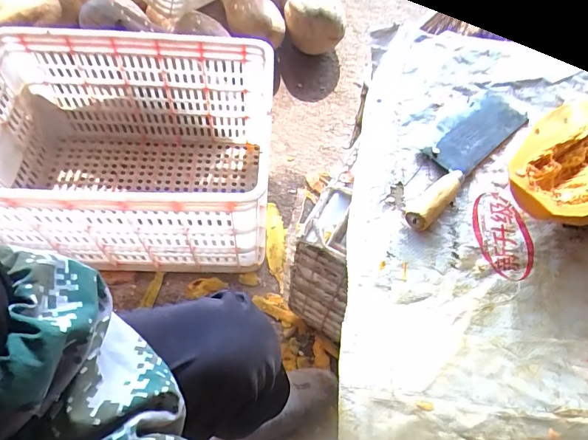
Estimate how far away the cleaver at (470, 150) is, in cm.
57.3
